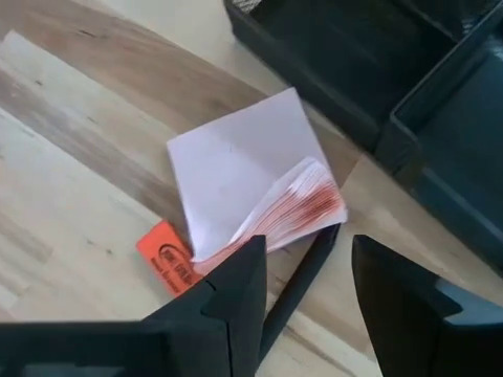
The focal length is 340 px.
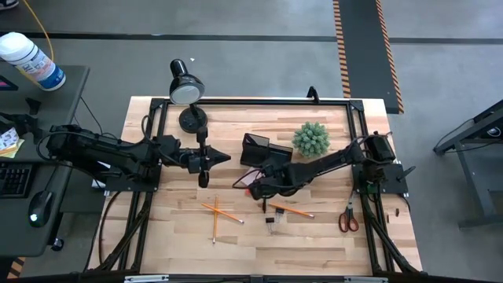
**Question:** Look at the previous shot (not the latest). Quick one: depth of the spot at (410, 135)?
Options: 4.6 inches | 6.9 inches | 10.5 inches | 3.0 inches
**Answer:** 4.6 inches

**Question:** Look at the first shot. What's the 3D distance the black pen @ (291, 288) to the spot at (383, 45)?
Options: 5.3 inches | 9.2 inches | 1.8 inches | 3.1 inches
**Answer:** 5.3 inches

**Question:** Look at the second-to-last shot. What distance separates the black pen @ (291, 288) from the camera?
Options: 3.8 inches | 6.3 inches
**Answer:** 6.3 inches

